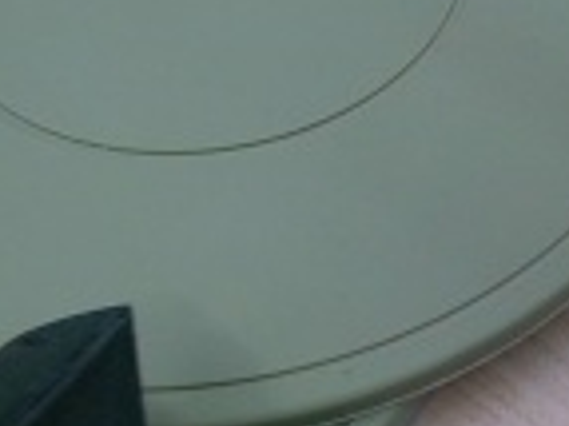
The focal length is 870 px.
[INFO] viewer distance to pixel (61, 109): 13.2 centimeters
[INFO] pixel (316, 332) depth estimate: 10.9 centimeters
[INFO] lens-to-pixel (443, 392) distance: 11.3 centimeters
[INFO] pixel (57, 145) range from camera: 12.9 centimeters
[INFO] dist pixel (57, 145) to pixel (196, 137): 1.9 centimeters
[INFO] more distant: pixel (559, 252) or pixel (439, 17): pixel (439, 17)
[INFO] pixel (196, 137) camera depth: 12.6 centimeters
